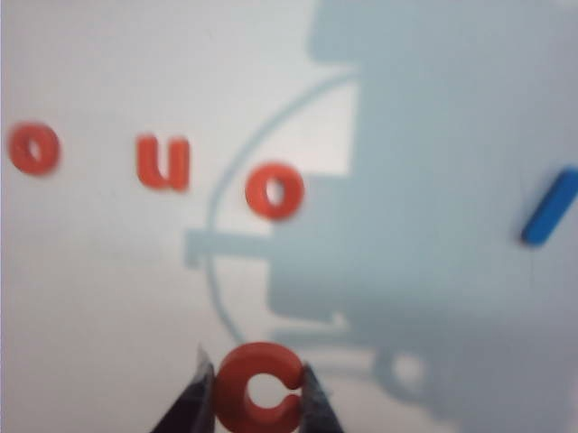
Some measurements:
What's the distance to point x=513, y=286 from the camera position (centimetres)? The camera is 16.0 centimetres from point x=513, y=286.
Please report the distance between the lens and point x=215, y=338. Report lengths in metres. It's 0.194 metres away.
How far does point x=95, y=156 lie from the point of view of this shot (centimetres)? I'd say 18.8 centimetres.
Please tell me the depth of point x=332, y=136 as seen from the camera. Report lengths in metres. I'd estimate 0.163 metres.
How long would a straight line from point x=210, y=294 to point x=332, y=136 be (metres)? They're about 0.091 metres apart.
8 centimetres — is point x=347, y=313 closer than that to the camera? nope
